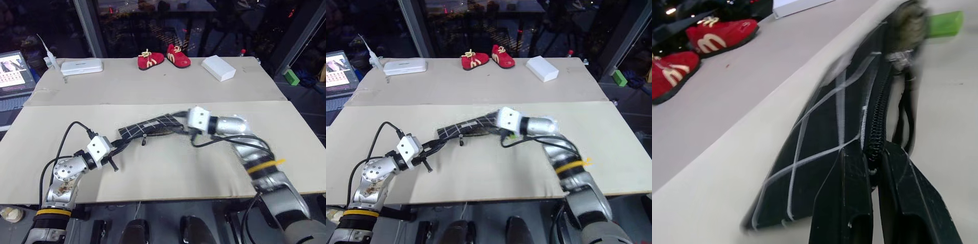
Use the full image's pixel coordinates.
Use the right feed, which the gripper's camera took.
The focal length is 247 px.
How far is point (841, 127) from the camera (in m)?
0.12
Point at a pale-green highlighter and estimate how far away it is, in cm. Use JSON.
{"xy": [944, 23], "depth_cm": 27.0}
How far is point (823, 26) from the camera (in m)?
0.46
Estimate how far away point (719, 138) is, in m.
0.29
